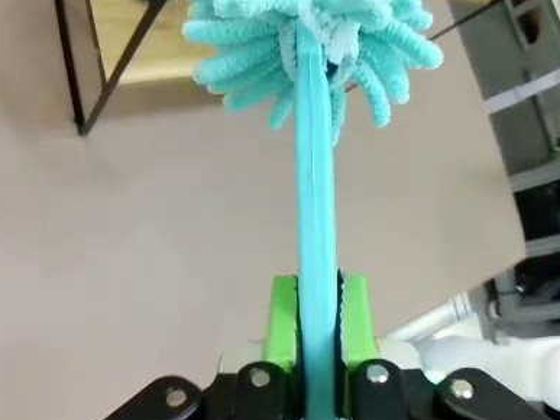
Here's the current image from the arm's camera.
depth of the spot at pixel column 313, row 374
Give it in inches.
Approximately 4.9 in.
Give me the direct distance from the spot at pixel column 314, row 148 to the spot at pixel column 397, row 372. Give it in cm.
About 6.1 cm apart.
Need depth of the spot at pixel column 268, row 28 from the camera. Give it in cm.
About 14.0 cm from the camera.
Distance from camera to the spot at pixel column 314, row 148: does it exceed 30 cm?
No.
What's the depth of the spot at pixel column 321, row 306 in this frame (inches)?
I'd estimate 5.1 in.
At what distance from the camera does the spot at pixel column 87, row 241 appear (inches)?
Estimated at 23.6 in.
